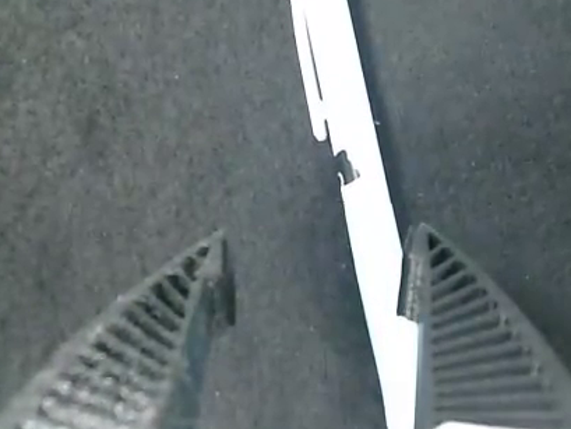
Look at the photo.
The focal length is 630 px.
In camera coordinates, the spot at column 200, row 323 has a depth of 111 mm.
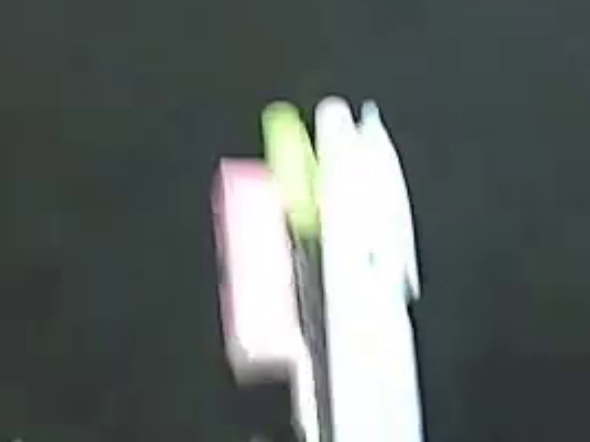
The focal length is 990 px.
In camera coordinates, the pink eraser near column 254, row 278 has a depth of 284 mm.
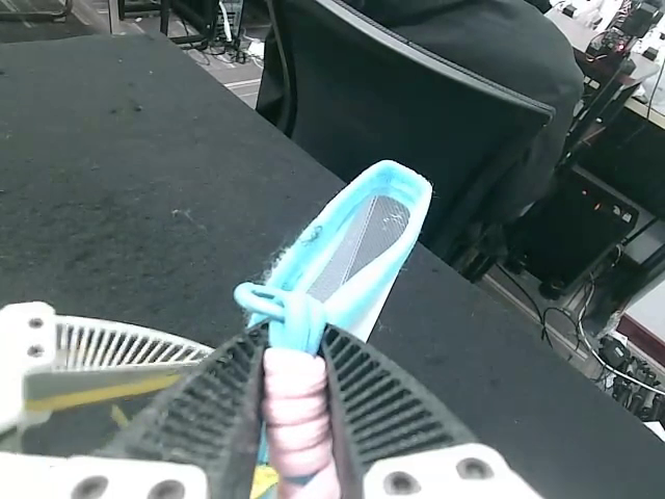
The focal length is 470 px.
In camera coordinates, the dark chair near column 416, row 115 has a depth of 646 mm.
